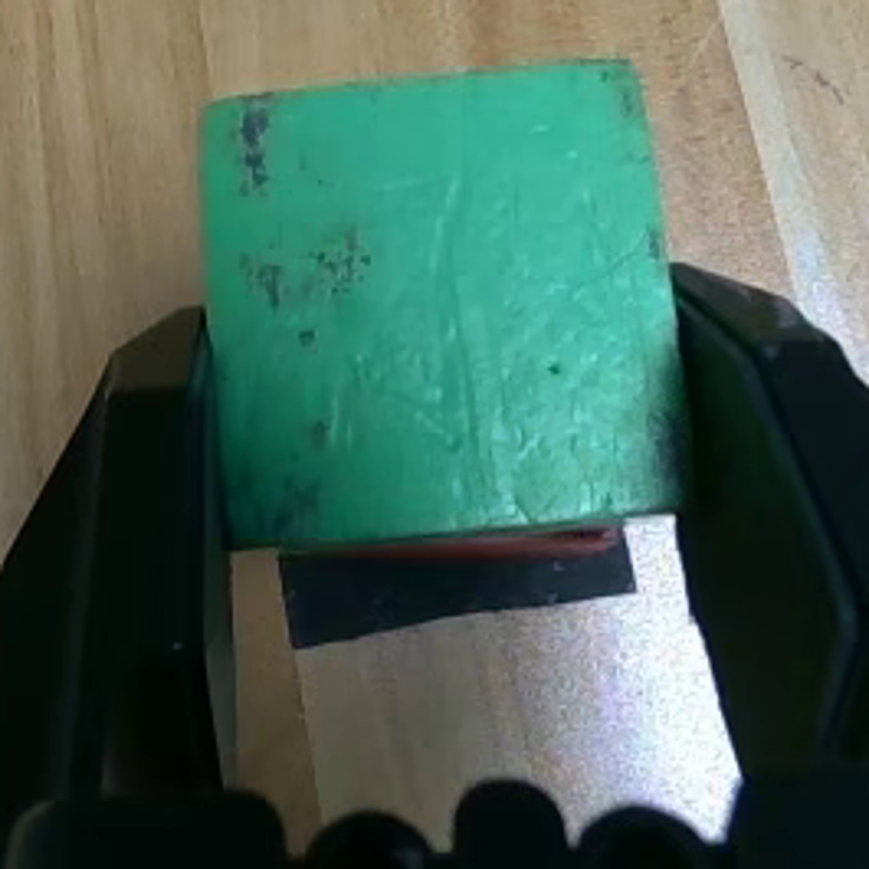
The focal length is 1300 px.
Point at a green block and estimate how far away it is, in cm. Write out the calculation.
Position in the image: (437, 293)
Edge pixels: (206, 328), (670, 286)
Size in the image = √((670 − 206)² + (328 − 286)²) = 466 px
True size ≈ 3.9 cm
Distance = focal length × true size ÷ size in the image = 1300 × 3.9 ÷ 466 = 10.9 cm
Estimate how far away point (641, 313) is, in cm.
10.8
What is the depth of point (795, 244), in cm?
19.3
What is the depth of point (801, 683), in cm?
8.7
